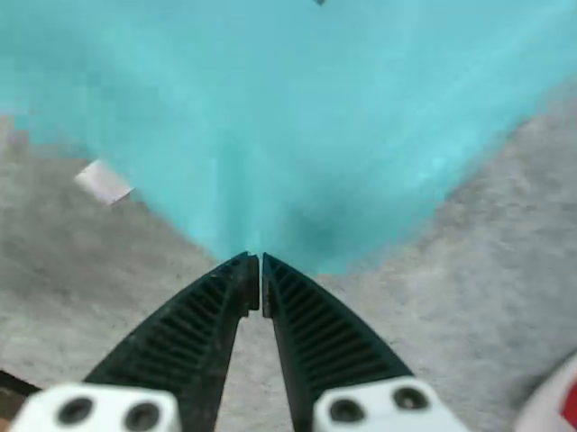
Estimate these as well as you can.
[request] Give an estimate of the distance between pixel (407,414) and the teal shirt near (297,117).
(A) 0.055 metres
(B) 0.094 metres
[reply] (B)
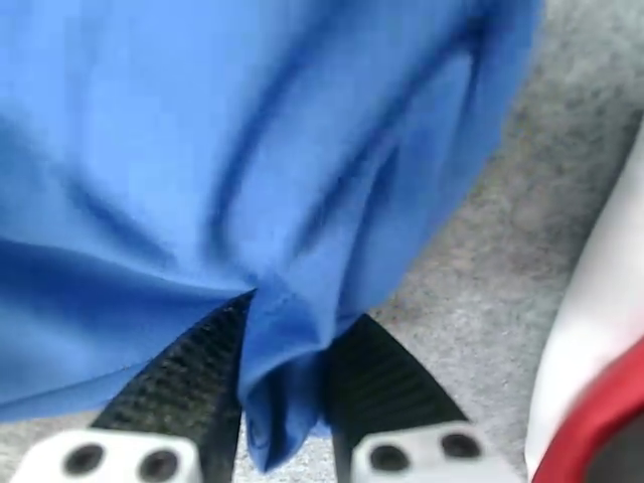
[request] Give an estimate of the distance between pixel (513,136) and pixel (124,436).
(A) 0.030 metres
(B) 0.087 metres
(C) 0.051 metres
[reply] (B)
